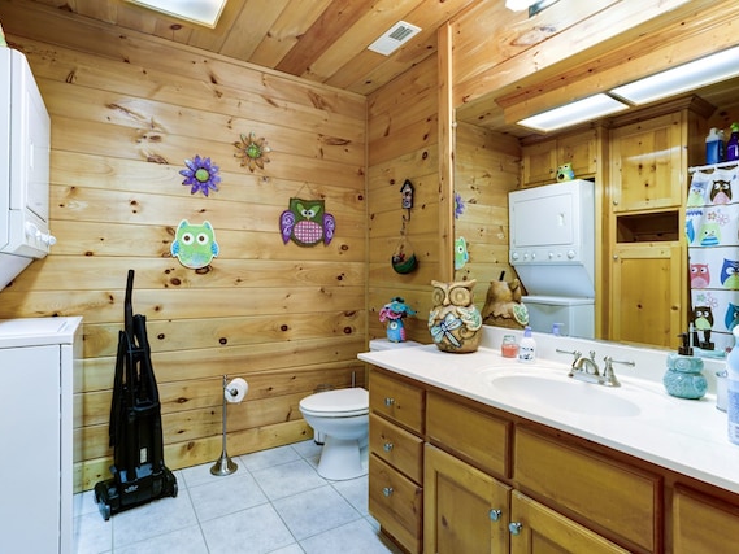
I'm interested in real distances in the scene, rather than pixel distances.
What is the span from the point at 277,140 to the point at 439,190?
115 centimetres

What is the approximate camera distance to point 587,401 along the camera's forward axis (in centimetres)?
136

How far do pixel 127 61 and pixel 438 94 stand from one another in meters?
1.71

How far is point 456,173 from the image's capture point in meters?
2.10

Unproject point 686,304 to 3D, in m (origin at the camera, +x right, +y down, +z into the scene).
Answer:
(1.00, 0.09, 1.31)

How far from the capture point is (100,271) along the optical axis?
2.10m

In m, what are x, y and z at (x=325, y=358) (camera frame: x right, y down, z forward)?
(-0.31, 0.58, 2.83)

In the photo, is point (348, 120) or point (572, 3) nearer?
point (572, 3)

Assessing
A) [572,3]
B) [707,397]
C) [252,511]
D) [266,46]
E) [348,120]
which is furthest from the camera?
[348,120]

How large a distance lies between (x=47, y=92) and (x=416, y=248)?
7.00 ft

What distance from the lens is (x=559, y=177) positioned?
1683mm

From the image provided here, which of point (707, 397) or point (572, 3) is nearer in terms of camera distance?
point (707, 397)

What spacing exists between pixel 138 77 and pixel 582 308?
2.52m

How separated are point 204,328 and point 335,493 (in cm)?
119

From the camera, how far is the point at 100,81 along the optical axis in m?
2.10

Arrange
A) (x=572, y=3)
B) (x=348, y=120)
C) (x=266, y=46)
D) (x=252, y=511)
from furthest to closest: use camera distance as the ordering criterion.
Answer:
1. (x=348, y=120)
2. (x=266, y=46)
3. (x=252, y=511)
4. (x=572, y=3)

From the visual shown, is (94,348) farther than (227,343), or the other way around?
(227,343)

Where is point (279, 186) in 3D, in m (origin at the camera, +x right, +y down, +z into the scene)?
(-0.59, -0.60, 2.64)

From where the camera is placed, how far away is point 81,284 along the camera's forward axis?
6.74 ft

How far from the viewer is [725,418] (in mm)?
1057

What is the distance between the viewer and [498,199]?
6.31ft

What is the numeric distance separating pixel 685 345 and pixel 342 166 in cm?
224

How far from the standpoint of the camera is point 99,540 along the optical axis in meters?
1.72
